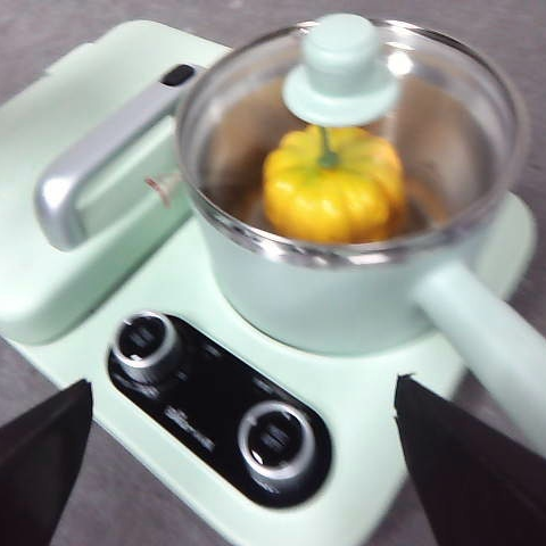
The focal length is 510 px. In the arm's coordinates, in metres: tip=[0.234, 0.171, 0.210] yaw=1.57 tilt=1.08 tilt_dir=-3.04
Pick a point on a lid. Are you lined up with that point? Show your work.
Lid: pixel (347, 85)
Spot straight below the gripper: (293, 532)
Gap right in the image ≈ 0.041 m
Gap up in the image ≈ 0.136 m
Image right, in the arm's axes = (cos(yaw), sin(yaw)) = (cos(1.57), sin(1.57)) = (0.001, 1.000)
Image up, in the arm's axes = (-sin(yaw), cos(yaw)) = (-1.000, 0.001)
Move = gap right × image right + gap up × image up = 0.041 × (0.001, 1.000) + 0.136 × (-1.000, 0.001) = (-0.136, 0.041) m
New position = tip + move = (0.234, 0.171) + (-0.136, 0.041) = (0.098, 0.212) m
Length of the move = √((-0.136)² + 0.041²) = 0.142 m
Lined up (within 0.02 m)? 0.142 ≥ 0.02, so no
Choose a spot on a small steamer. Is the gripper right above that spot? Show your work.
Small steamer: pixel (347, 273)
Spot straight below the gripper: (293, 532)
Gap right in the image ≈ 0.033 m
Gap up in the image ≈ 0.075 m
Image right, in the arm's axes = (cos(yaw), sin(yaw)) = (cos(1.57), sin(1.57)) = (0.001, 1.000)
Image up, in the arm's axes = (-sin(yaw), cos(yaw)) = (-1.000, 0.001)
Move = gap right × image right + gap up × image up = 0.033 × (0.001, 1.000) + 0.075 × (-1.000, 0.001) = (-0.075, 0.033) m
New position = tip + move = (0.234, 0.171) + (-0.075, 0.033) = (0.159, 0.204) m
Length of the move = √((-0.075)² + 0.033²) = 0.082 m
Lined up (within 0.02 m)? 0.082 ≥ 0.02, so no
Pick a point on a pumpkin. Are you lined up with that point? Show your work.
Pumpkin: pixel (333, 185)
Spot straight below the gripper: (293, 532)
Gap right in the image ≈ 0.035 m
Gap up in the image ≈ 0.153 m
Image right, in the arm's axes = (cos(yaw), sin(yaw)) = (cos(1.57), sin(1.57)) = (0.001, 1.000)
Image up, in the arm's axes = (-sin(yaw), cos(yaw)) = (-1.000, 0.001)
Move = gap right × image right + gap up × image up = 0.035 × (0.001, 1.000) + 0.153 × (-1.000, 0.001) = (-0.153, 0.035) m
New position = tip + move = (0.234, 0.171) + (-0.153, 0.035) = (0.081, 0.206) m
Length of the move = √((-0.153)² + 0.035²) = 0.157 m
Lined up (within 0.02 m)? 0.157 ≥ 0.02, so no
